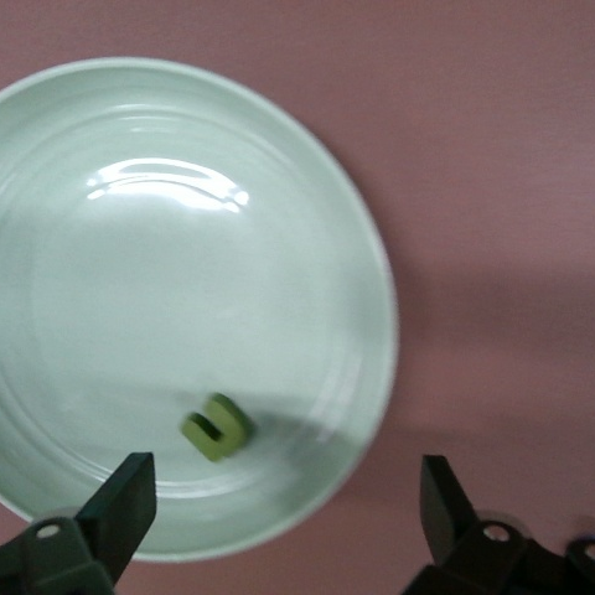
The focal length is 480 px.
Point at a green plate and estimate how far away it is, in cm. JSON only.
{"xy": [144, 244], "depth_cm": 20.1}
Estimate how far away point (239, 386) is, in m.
0.209
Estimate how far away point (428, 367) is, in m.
0.207
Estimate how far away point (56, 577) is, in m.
0.085
